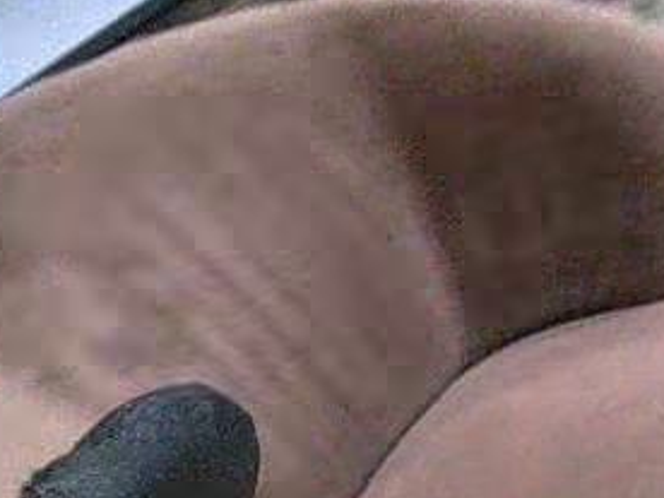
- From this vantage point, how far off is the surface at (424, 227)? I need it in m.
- About 0.876 m from the camera.
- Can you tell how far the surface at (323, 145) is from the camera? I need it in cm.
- 84.7 cm from the camera.
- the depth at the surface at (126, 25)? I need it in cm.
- Looks like 105.0 cm.
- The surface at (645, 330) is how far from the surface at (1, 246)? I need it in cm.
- They're about 52.5 cm apart.
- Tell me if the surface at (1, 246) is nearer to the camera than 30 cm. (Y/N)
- N
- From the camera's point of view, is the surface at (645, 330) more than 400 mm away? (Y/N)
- Y
